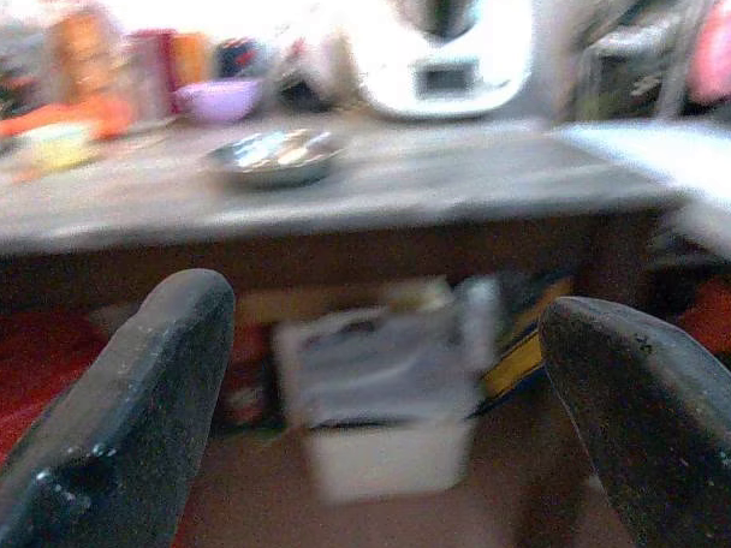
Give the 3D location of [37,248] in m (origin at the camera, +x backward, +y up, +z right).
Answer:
(-0.419, 0.022, -0.284)

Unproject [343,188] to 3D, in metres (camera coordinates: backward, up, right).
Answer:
(-0.505, 0.089, -0.023)

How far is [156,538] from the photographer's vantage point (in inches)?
2.72

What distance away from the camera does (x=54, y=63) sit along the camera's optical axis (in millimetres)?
889

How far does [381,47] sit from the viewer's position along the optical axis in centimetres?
79.8

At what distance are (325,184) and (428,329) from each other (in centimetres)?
58.4

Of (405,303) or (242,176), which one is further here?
(405,303)

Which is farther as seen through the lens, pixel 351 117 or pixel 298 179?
pixel 351 117

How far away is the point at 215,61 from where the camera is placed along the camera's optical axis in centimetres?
94.2

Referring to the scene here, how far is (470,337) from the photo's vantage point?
101.4 centimetres

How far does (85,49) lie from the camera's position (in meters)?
0.87

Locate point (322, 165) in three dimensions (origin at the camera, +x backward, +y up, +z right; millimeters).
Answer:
(-501, 111, -44)

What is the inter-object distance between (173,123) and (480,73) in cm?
55.6

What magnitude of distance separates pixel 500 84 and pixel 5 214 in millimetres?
692

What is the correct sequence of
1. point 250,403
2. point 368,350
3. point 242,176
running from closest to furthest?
1. point 242,176
2. point 368,350
3. point 250,403

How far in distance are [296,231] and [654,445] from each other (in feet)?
1.26

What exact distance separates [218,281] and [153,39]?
967 mm

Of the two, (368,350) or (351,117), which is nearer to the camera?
(351,117)

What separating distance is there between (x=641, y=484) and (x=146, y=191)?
548 mm

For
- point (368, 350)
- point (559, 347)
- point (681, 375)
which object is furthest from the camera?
point (368, 350)

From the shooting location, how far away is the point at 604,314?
0.09 m

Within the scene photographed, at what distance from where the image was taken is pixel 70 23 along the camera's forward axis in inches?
33.59

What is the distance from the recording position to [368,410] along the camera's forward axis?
87.8 cm
